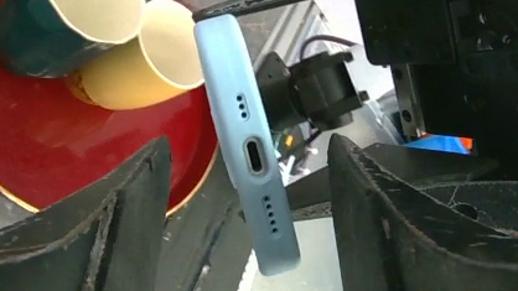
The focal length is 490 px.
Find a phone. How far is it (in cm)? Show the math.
Location: (231, 84)
Edge pixels: (214, 18), (279, 272)
Size in pixels = sqrt((279 - 214)^2 + (272 - 18)^2) = 262 px
Actual size: about 6.9 cm
Distance from the camera = focal length * actual size / size in pixels = 490 * 6.9 / 262 = 12.9 cm
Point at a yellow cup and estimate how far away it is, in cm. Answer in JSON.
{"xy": [145, 71], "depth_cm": 38.1}
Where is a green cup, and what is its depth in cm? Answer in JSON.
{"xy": [74, 6], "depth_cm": 32.8}
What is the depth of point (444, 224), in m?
0.078
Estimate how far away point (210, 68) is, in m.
0.122
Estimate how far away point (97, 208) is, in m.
0.087
